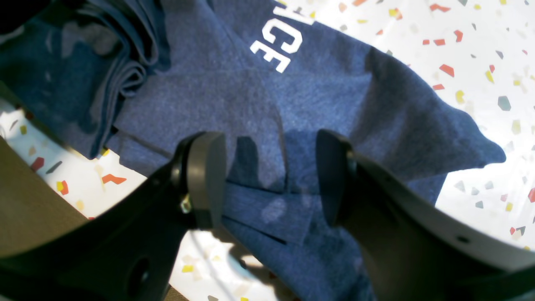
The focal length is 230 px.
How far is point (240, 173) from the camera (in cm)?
17.2
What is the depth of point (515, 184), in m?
0.205
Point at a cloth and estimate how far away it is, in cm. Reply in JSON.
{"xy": [331, 85], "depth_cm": 16.9}
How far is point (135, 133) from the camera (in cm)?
18.8
